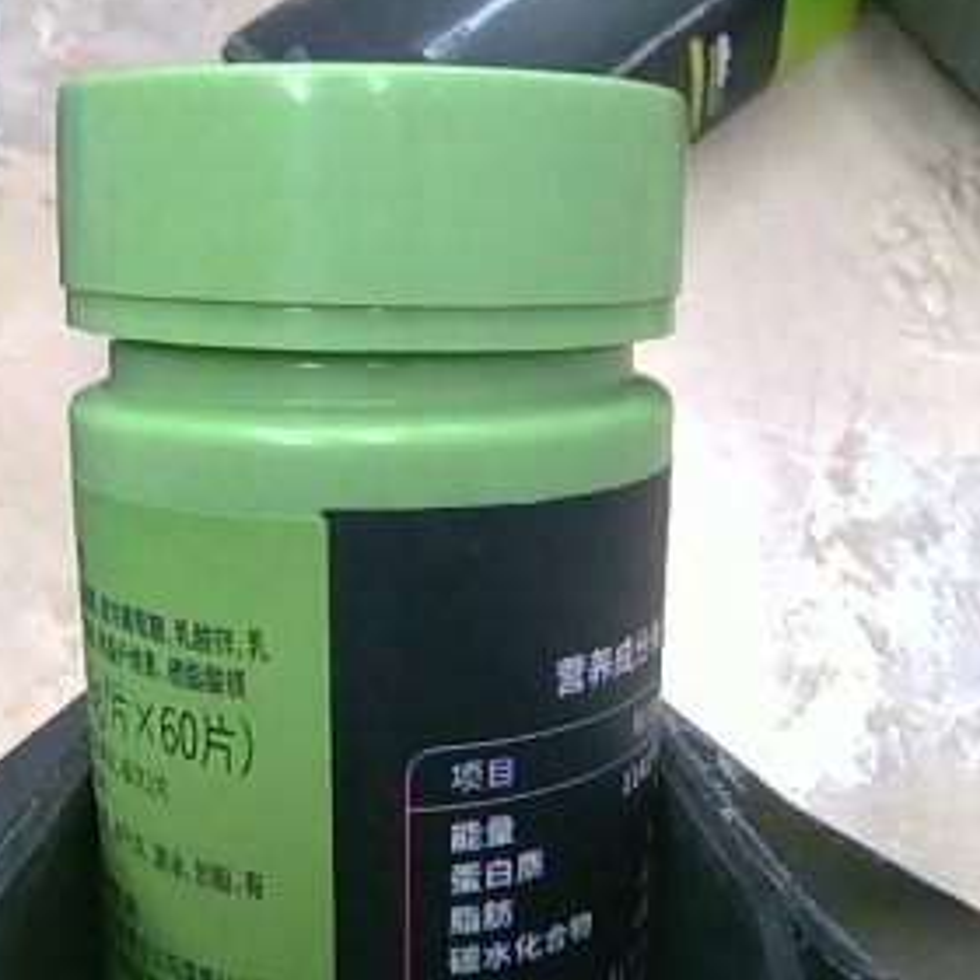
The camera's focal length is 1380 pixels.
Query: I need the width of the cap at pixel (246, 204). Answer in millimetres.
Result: 17 millimetres
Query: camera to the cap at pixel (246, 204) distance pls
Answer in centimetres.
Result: 8.8 centimetres
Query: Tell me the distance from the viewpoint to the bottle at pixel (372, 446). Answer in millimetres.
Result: 90 millimetres
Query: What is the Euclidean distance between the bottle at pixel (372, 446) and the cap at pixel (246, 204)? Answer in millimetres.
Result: 17 millimetres
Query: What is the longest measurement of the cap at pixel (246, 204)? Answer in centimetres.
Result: 4.5 centimetres
